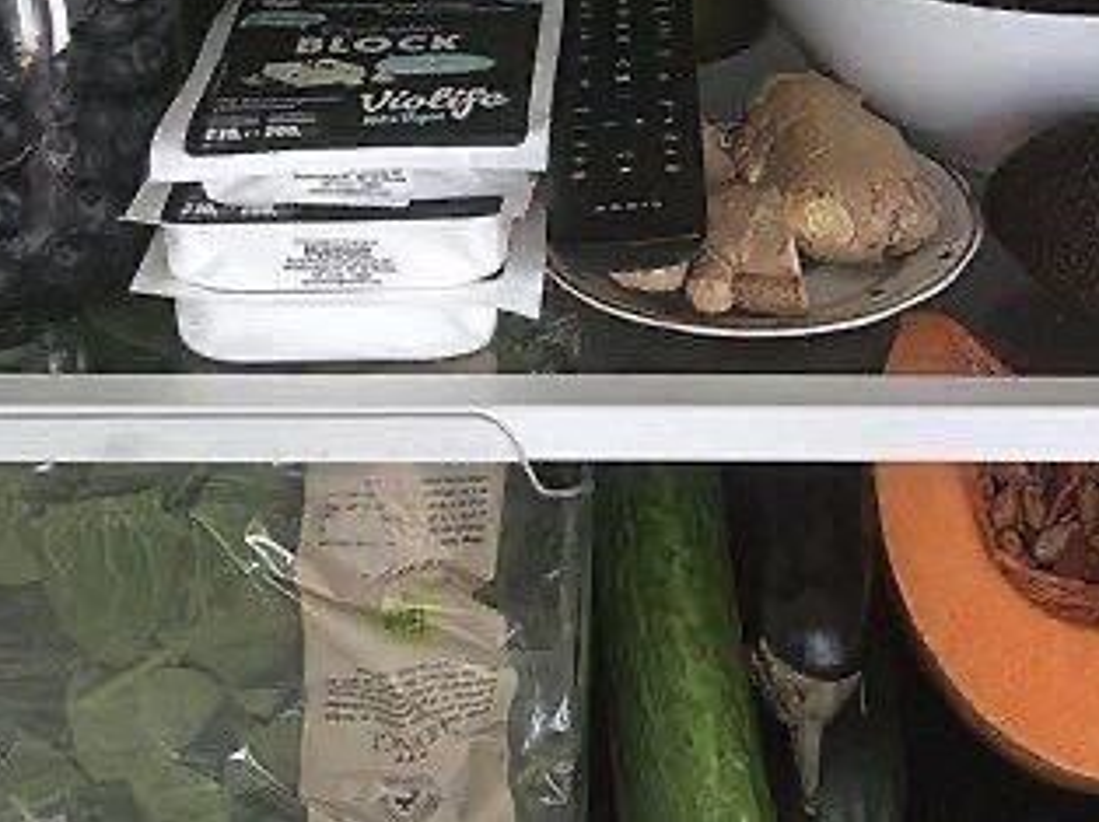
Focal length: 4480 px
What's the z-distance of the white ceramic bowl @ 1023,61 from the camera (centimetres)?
133.8
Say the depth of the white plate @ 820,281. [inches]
51.4
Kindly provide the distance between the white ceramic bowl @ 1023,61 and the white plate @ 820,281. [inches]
3.8
